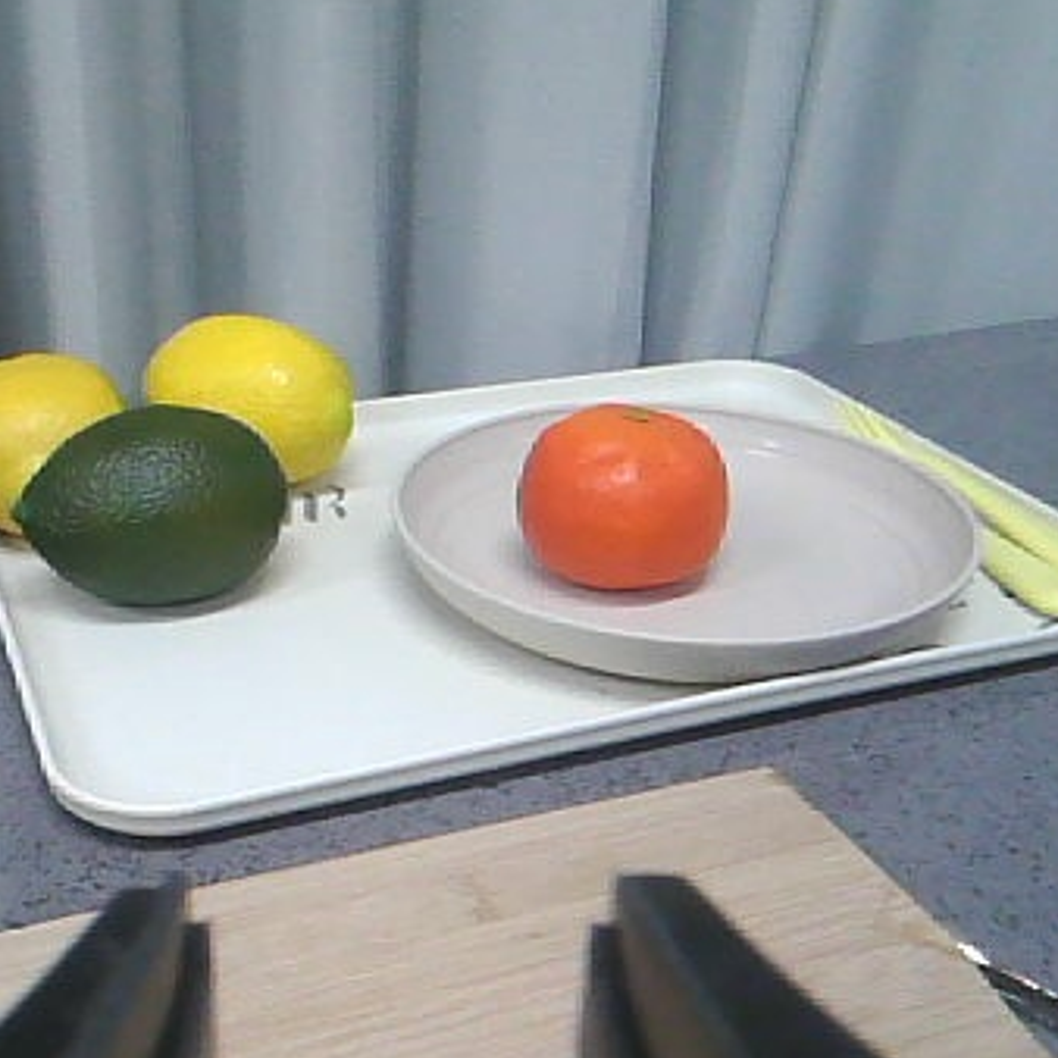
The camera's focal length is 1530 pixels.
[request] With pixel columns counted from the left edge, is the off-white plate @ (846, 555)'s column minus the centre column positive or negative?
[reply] Positive.
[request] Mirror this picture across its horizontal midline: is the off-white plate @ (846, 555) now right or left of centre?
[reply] Right.
